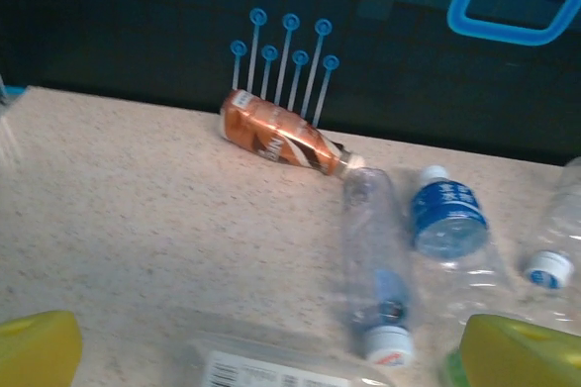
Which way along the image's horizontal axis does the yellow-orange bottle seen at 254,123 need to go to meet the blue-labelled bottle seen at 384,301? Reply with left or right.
right
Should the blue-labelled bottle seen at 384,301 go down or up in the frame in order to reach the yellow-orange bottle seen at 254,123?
up
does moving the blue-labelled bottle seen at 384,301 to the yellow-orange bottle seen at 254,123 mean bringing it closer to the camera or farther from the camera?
farther
